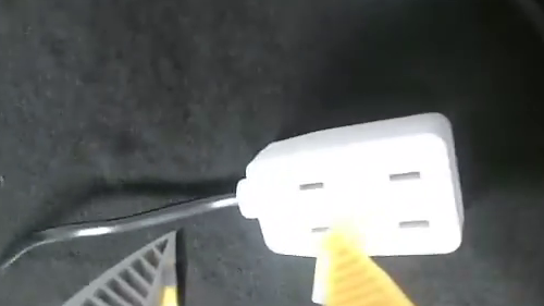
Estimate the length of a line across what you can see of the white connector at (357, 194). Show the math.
Physical size ~ 5.1 cm
Edges: (241, 212), (458, 180)
Apparent size = sqrt((458 - 241)**2 + (212 - 180)**2) = 219 px
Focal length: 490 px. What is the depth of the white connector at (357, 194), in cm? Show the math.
Distance = focal length * physical size / apparent size = 490 * 5.1 / 219 = 11.4 cm
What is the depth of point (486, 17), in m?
0.109
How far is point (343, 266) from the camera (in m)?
0.111
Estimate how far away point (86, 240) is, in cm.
18.8
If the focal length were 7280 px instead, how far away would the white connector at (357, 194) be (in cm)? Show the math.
Distance = focal length * physical size / apparent size = 7280 * 5.1 / 219 = 169.5 cm
